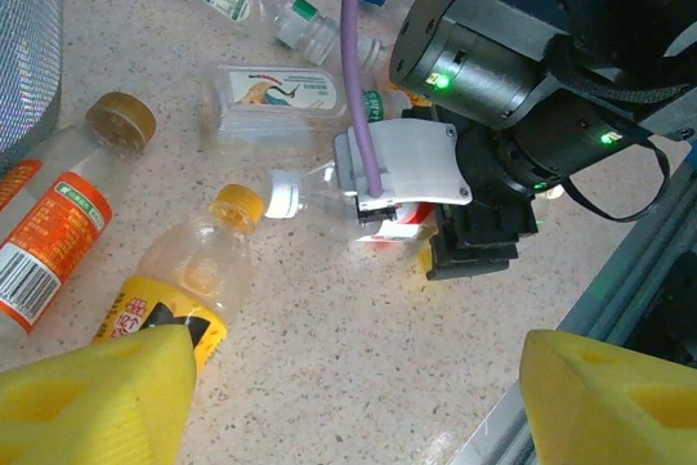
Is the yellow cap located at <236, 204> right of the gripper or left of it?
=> left
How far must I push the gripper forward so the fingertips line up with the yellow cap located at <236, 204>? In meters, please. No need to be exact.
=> 0.19
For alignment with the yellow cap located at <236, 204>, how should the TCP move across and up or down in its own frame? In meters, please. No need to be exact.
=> left by 0.07, down by 0.08
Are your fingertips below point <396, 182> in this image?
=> yes
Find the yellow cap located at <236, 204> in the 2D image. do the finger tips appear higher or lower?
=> lower
